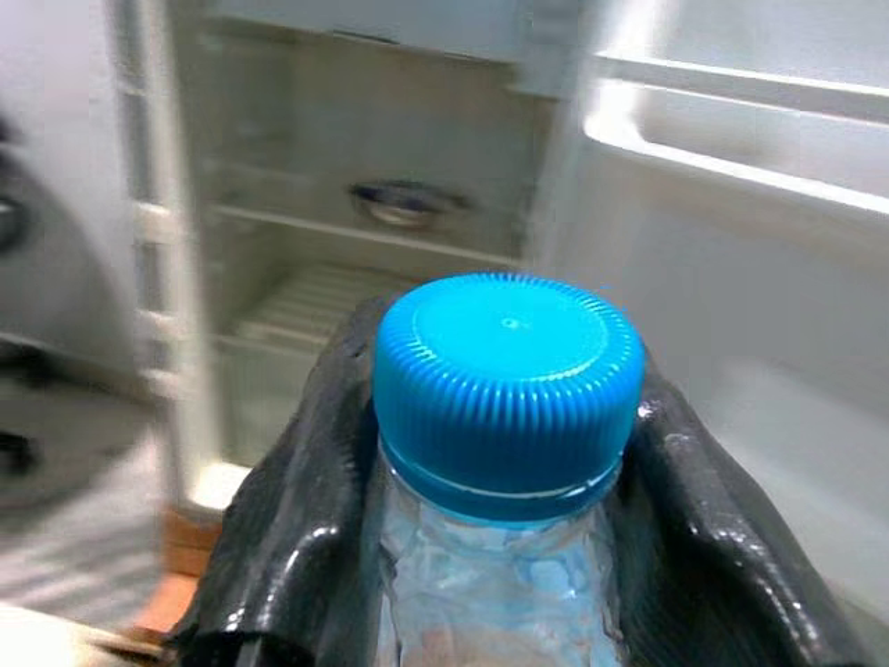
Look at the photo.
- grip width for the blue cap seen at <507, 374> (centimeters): 3.0
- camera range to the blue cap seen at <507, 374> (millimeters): 59
